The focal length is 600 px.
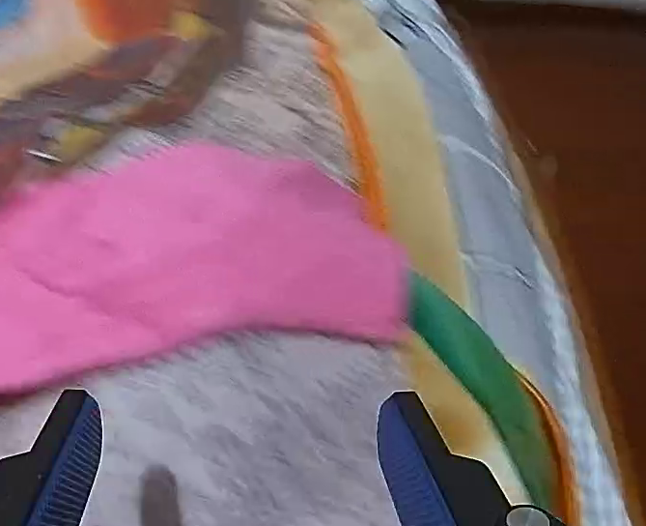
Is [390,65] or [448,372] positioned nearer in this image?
[448,372]

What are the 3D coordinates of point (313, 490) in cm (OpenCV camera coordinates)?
(-0.1, 5.8, 14.6)

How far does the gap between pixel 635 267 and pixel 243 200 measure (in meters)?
1.003

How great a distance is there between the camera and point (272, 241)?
0.631ft

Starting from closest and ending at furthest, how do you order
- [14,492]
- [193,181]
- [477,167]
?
[14,492] < [193,181] < [477,167]

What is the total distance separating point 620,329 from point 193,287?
36.81 inches

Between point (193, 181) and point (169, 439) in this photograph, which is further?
point (193, 181)

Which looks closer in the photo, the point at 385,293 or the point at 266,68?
the point at 385,293

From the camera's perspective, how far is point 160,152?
0.773 ft

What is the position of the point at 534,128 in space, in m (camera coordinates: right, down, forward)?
(0.468, -0.289, 1.226)

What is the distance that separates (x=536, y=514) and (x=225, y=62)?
14.52 inches

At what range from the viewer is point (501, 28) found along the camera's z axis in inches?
57.88

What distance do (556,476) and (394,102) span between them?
9.32 inches

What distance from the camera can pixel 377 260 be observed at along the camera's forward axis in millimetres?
196

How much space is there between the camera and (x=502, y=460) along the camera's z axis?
0.593 feet

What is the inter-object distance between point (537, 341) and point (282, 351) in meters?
0.185

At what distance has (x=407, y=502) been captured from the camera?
0.321 ft

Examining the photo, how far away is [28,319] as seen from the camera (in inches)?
7.08

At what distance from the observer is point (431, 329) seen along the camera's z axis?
215 mm

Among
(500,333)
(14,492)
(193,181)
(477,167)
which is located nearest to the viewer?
(14,492)

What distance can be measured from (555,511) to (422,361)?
0.312 feet

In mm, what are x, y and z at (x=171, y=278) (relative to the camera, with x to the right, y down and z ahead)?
(-48, 5, 184)

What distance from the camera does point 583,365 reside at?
0.383 metres
